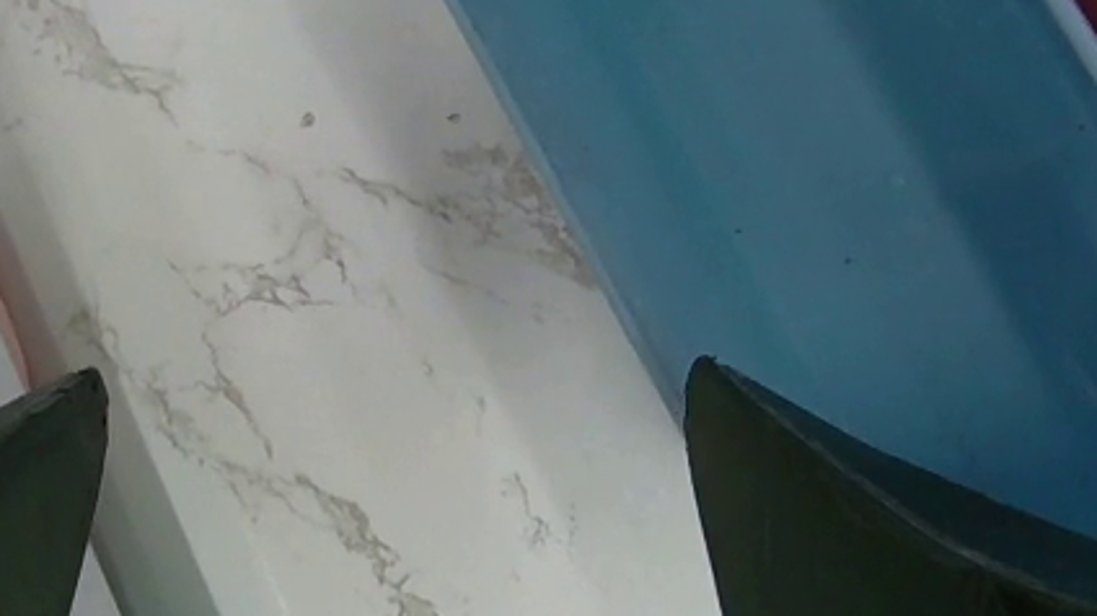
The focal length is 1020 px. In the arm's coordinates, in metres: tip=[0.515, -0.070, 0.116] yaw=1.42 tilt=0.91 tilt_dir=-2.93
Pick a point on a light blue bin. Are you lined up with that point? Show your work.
Light blue bin: at (849, 159)
Where the gripper would land if it went straight down: (571, 324)
Error right in the image ~ 0.059 m
Error up in the image ~ 0.036 m
Image right, in the arm's axes = (cos(yaw), sin(yaw)) = (cos(1.42), sin(1.42)) = (0.150, 0.989)
Image up, in the arm's axes = (-sin(yaw), cos(yaw)) = (-0.989, 0.150)
Move = error right * image right + error up * image up = 0.059 * (0.150, 0.989) + 0.036 * (-0.989, 0.150) = (-0.027, 0.064) m
New position = tip + move = (0.515, -0.070) + (-0.027, 0.064) = (0.488, -0.006) m
Distance to move = sqrt((-0.027)**2 + 0.064**2) = 0.069 m
Lined up (within 0.02 m)? 0.069 >= 0.02, so no
